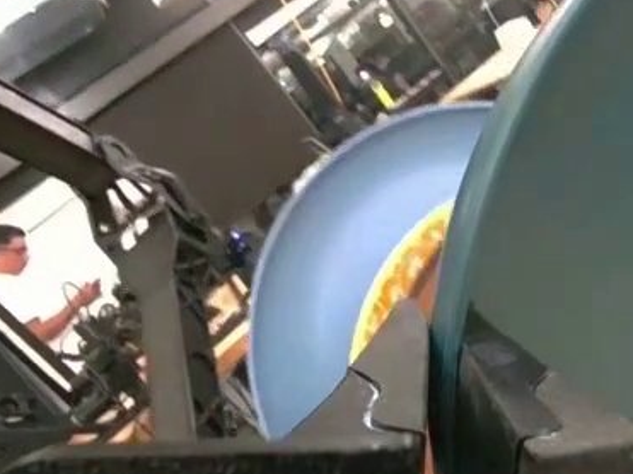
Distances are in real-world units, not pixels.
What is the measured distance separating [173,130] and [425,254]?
3933 mm

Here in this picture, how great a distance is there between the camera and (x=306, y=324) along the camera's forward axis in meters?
0.287

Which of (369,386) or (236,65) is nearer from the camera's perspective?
(369,386)

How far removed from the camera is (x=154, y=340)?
0.446 metres

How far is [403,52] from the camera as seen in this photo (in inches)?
155.05

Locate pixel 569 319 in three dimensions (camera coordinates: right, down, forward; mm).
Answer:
(62, 20, 127)

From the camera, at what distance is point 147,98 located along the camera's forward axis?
13.051ft

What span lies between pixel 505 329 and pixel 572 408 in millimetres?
57

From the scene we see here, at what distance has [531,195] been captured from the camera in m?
0.115

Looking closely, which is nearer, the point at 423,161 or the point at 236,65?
the point at 423,161

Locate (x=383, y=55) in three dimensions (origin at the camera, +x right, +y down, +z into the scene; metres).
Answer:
(0.489, -1.317, 3.951)

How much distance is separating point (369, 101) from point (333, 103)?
257 millimetres

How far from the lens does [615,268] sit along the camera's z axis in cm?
13.3

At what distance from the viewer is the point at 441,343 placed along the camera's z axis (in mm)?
85

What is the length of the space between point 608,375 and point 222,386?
0.331 meters

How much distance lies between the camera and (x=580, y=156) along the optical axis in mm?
119

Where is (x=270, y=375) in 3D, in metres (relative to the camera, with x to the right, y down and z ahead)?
(-0.022, 0.068, 0.279)

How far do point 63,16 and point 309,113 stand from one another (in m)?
1.673

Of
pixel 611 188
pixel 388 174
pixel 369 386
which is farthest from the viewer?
pixel 388 174

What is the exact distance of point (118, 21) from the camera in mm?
3982

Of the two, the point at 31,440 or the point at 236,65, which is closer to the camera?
the point at 31,440

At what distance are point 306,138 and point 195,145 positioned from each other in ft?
2.511

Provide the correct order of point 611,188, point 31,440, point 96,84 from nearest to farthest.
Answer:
point 611,188
point 31,440
point 96,84
